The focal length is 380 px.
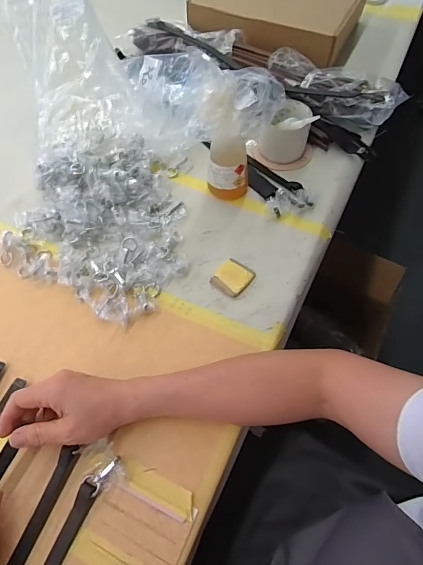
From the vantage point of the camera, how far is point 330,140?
0.66m

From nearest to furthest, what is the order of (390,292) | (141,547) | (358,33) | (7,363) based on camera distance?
1. (141,547)
2. (7,363)
3. (358,33)
4. (390,292)

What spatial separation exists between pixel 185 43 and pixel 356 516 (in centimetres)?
81.5

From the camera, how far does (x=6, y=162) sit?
2.254 ft

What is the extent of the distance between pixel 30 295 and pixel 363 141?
0.63 metres

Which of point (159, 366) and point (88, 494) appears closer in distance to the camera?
point (88, 494)

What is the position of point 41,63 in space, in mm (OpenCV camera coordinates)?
(-283, -364, 612)

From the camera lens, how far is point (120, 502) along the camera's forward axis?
1.320ft

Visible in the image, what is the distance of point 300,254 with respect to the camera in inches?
22.06

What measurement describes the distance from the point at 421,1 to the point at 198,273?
3.133 ft

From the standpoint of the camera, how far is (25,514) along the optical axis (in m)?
0.40

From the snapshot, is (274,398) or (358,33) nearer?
(274,398)

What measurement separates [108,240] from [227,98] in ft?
0.87

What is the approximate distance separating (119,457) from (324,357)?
248 mm

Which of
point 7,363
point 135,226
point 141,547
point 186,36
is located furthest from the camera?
point 186,36

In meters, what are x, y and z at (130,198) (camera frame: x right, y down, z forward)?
(-0.128, -0.132, 0.588)

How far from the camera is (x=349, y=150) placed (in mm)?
646

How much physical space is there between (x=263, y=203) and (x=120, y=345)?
1.021 feet

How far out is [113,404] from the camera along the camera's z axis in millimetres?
402

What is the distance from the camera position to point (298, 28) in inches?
28.44

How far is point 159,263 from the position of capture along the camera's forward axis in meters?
0.55

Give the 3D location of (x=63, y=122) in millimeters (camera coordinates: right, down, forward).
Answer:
(-239, -258, 597)

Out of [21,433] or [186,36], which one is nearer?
[21,433]
